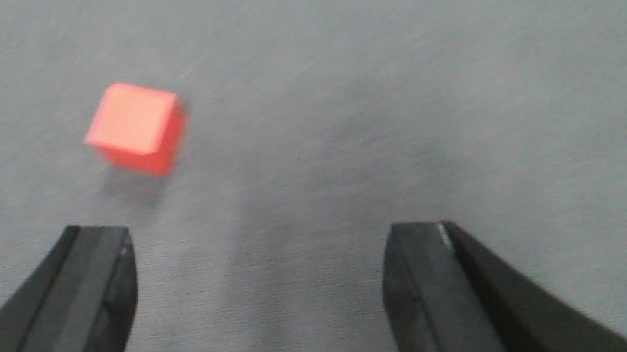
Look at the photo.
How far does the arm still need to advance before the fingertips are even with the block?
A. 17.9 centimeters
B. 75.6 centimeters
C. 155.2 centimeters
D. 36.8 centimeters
A
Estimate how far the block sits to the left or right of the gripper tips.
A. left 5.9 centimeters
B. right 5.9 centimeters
A
